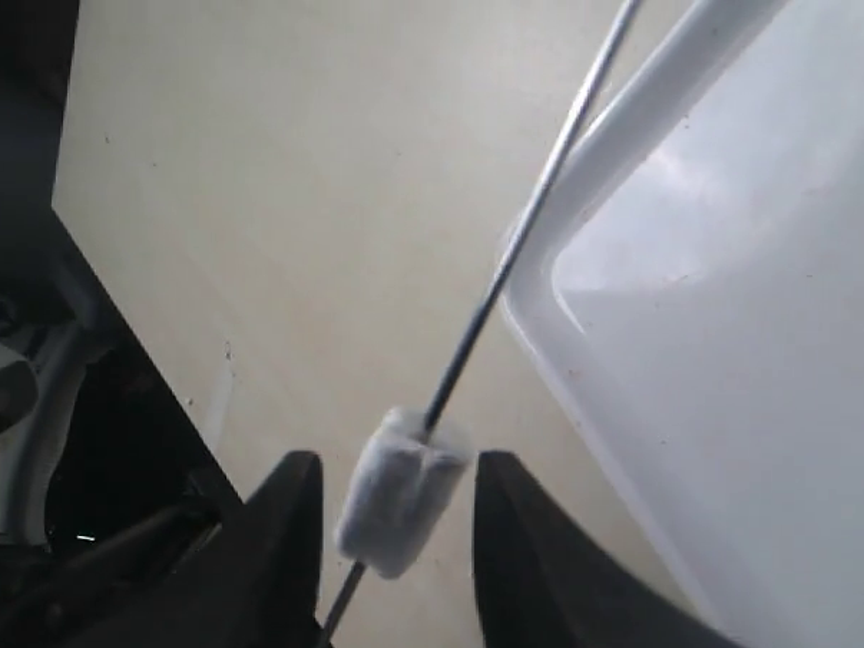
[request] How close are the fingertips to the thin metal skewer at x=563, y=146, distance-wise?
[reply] 17.3 centimeters
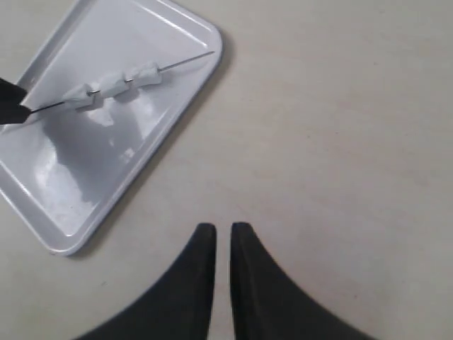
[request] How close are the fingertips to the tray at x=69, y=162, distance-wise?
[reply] 28.9 centimeters
